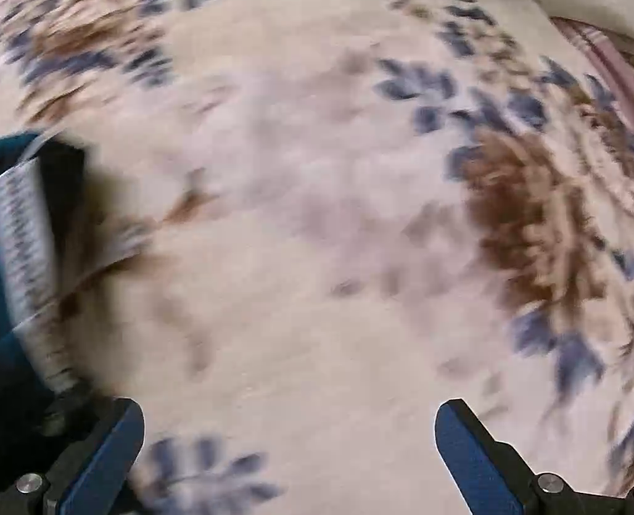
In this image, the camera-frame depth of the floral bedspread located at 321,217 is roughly 208 mm.
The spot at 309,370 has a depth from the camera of 180 mm.
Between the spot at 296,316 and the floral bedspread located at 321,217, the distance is 56 mm.
